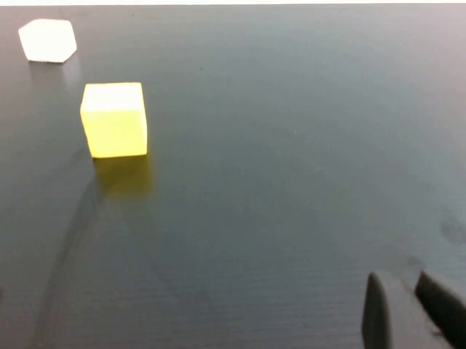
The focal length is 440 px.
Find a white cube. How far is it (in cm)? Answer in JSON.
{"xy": [48, 40], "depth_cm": 34.4}
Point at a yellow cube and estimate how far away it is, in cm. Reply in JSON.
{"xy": [113, 120], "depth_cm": 24.5}
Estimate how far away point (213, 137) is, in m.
0.28
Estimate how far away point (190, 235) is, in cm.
21.4
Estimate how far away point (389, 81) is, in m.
0.33
